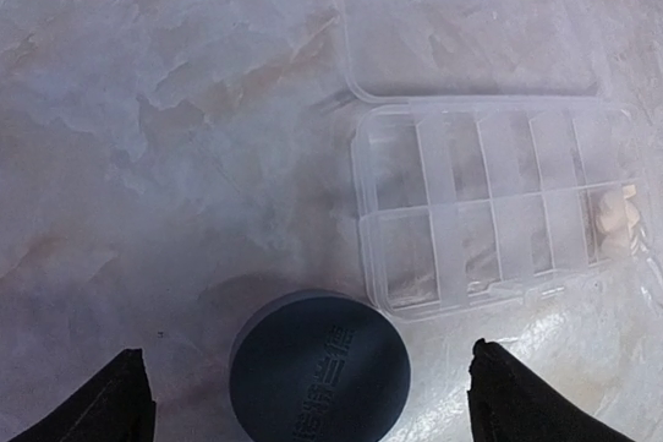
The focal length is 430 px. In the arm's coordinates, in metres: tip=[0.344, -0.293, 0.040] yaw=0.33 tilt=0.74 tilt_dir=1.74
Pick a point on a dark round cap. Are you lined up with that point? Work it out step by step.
Dark round cap: at (321, 369)
Spot straight below the gripper: (302, 362)
Gap right in the picture ≈ 0.005 m
Gap up in the picture ≈ -0.003 m
Picture right, in the arm's axes = (cos(yaw), sin(yaw)) = (cos(0.33), sin(0.33)) = (0.946, 0.324)
Picture up, in the arm's axes = (-sin(yaw), cos(yaw)) = (-0.324, 0.946)
Move = gap right · picture right + gap up · picture up = 0.005 · (0.946, 0.324) + (-0.003) · (-0.324, 0.946) = (0.006, -0.001) m
New position = tip + move = (0.344, -0.293) + (0.006, -0.001) = (0.350, -0.294) m
Distance to move = √(0.006² + (-0.001)²) = 0.006 m
Lined up (within 0.02 m)? 0.006 < 0.02, so yes
